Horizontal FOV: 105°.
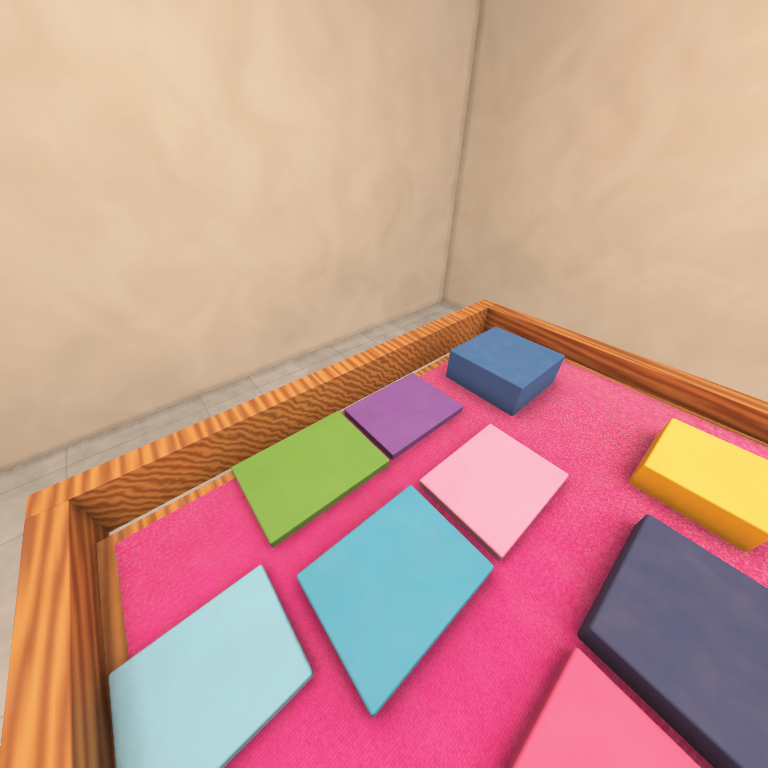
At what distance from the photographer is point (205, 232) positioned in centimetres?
150.5

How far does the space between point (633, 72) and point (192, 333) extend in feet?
8.789

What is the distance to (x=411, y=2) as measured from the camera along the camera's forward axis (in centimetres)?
160.5

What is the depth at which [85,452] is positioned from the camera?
153.2 centimetres

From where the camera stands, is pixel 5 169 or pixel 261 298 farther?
pixel 261 298

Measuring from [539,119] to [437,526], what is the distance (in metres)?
2.497

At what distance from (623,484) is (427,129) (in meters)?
2.432

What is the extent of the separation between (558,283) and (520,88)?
1.232 meters

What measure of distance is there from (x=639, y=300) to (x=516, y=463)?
1.956 m

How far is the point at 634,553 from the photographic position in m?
0.414

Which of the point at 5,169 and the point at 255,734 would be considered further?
the point at 5,169

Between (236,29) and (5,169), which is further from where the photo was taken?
(236,29)

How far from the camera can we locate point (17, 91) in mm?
992

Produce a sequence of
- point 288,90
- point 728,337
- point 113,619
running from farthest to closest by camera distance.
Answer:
point 728,337 → point 288,90 → point 113,619

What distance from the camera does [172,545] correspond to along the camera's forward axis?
18.03 inches

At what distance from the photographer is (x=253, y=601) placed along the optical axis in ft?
1.279

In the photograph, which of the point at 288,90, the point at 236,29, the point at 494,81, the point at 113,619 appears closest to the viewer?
the point at 113,619

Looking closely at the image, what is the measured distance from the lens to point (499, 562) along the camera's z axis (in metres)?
0.440

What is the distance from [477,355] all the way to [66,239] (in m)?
1.693

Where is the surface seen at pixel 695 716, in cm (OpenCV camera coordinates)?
(31.0, 33.1, 29.5)

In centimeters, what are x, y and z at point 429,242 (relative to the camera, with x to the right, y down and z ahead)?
(39.1, -121.5, 254.6)

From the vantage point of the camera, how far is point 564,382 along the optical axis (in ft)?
2.553

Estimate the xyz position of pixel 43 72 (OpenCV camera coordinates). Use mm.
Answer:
(-1156, -1057, 1006)
